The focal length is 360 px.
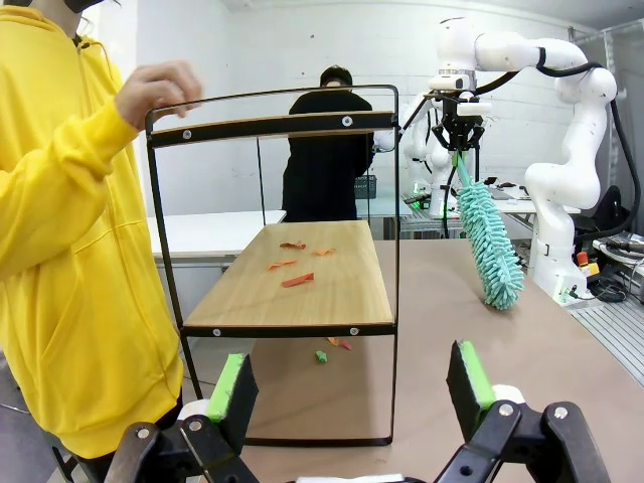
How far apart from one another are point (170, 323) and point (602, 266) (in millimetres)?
1304

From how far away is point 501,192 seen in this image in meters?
2.31

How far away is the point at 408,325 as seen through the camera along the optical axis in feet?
2.02

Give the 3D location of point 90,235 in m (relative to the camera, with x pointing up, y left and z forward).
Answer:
(0.033, 0.329, 0.424)

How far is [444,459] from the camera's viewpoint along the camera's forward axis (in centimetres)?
33.6

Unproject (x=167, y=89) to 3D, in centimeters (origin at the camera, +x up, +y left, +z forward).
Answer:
(17.7, 16.8, 32.2)

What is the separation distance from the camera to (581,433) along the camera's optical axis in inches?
3.01

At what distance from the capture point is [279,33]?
3.08 metres

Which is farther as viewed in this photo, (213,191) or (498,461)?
(213,191)

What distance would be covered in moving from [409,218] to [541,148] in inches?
93.81

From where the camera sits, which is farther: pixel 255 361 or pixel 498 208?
pixel 498 208

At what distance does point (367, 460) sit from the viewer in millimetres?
347

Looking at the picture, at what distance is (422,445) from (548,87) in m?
4.09

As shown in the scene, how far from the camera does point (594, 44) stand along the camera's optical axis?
2536mm

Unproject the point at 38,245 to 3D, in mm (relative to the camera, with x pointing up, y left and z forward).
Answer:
(17, 329, 318)

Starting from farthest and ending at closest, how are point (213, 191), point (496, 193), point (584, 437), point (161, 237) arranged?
point (213, 191), point (496, 193), point (161, 237), point (584, 437)

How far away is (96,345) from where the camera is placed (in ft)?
1.41

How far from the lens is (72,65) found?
1.219ft

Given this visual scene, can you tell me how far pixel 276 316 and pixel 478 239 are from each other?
497mm

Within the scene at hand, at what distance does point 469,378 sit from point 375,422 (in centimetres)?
32.8

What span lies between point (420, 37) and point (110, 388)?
3.77 meters

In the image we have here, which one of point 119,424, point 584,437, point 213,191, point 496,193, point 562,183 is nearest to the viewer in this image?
point 584,437
